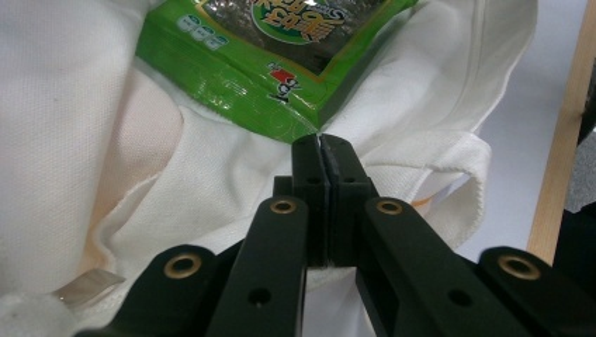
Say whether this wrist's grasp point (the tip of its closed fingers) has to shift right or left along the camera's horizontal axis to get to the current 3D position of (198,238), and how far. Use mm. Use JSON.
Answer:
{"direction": "left", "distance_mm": 38}

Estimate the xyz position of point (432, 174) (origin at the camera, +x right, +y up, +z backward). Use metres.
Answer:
(0.046, -0.002, -0.103)

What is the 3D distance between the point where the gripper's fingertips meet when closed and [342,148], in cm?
1.2

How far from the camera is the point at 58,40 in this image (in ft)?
0.325

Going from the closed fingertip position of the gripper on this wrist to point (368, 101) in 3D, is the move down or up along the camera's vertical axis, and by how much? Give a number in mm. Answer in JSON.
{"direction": "up", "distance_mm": 26}

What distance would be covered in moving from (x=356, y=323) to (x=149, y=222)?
4.05 inches

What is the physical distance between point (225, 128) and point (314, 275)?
0.248 ft

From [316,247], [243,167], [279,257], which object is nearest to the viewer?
[279,257]

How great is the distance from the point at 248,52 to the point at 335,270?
0.410 feet

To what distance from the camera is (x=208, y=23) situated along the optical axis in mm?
167

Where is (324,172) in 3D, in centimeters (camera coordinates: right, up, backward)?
(0.8, -0.1, -9.0)

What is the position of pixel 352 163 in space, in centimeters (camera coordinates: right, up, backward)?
(1.6, 0.2, -9.2)

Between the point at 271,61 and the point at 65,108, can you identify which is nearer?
the point at 65,108

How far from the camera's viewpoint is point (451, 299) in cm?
5.2

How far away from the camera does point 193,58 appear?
0.162 m

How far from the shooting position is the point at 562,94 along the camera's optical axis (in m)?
0.230

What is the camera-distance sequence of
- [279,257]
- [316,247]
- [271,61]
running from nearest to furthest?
[279,257]
[316,247]
[271,61]

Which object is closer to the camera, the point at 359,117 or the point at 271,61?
the point at 359,117

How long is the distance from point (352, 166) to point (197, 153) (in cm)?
5.9

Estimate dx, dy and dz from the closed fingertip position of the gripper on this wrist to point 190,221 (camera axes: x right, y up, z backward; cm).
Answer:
(-4.3, -2.3, -0.1)

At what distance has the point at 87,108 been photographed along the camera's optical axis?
9.9 centimetres

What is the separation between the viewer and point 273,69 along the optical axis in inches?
6.31

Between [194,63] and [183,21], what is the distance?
0.024 metres

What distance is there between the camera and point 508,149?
201 millimetres

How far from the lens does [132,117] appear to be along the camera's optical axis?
0.111 metres

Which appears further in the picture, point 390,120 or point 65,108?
point 390,120

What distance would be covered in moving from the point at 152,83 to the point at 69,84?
0.103 ft
